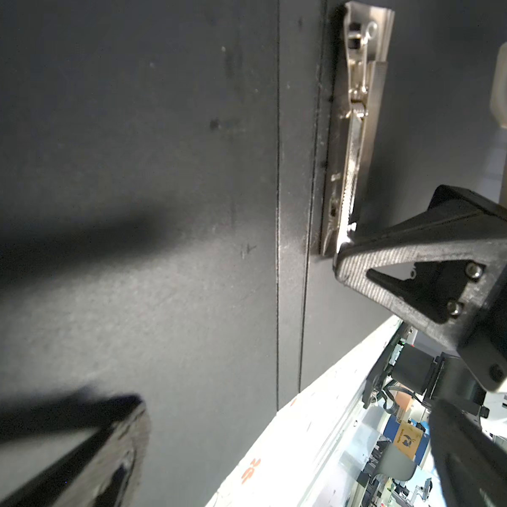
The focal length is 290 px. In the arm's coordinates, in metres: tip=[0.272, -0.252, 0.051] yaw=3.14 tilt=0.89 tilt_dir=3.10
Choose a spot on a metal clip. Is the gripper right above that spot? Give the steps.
Metal clip: at (367, 23)
Where the gripper would land: (211, 359)
Offset right in the picture ≈ 0.072 m
Offset up in the picture ≈ 0.110 m
Picture right, in the arm's axes = (cos(yaw), sin(yaw)) = (cos(3.14), sin(3.14)) = (-1.000, 0.002)
Picture up, in the arm's axes = (-sin(yaw), cos(yaw)) = (-0.002, -1.000)
Move = offset right × picture right + offset up × picture up = 0.072 × (-1.000, 0.002) + 0.110 × (-0.002, -1.000) = (-0.072, -0.110) m
Target = tip + move = (0.272, -0.252) + (-0.072, -0.110) = (0.200, -0.362) m
Length of the move = √((-0.072)² + (-0.110)²) = 0.131 m
Lined up (within 0.02 m)? 0.131 ≥ 0.02, so no
